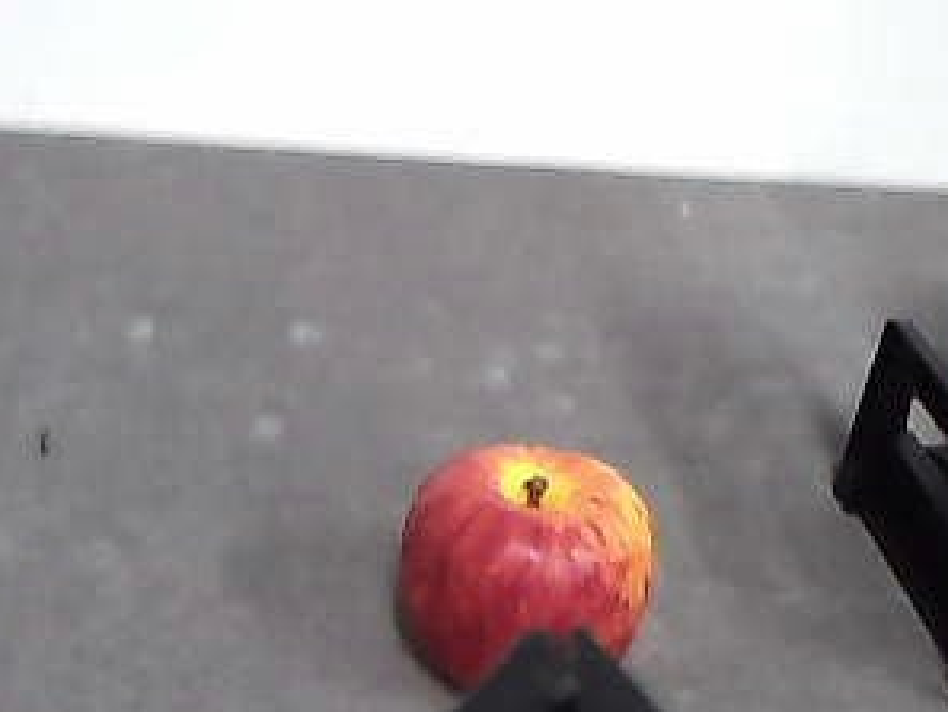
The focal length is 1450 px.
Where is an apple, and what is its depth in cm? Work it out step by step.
Pixel: (531, 557)
Endpoints: (396, 582), (653, 529)
Size in pixels = √((653 − 396)² + (582 − 529)²) = 262 px
True size ≈ 7.6 cm
Distance = focal length × true size / size in pixels = 1450 × 7.6 / 262 = 42.1 cm
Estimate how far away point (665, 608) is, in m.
0.479
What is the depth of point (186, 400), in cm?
54.1
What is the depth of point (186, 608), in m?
0.443
